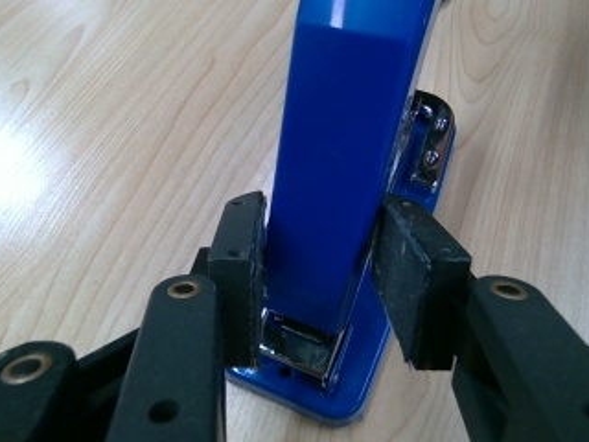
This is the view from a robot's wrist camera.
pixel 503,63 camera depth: 198 millimeters
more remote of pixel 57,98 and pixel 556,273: pixel 57,98
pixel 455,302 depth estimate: 74 millimeters
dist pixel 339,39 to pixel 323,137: 18 millimeters
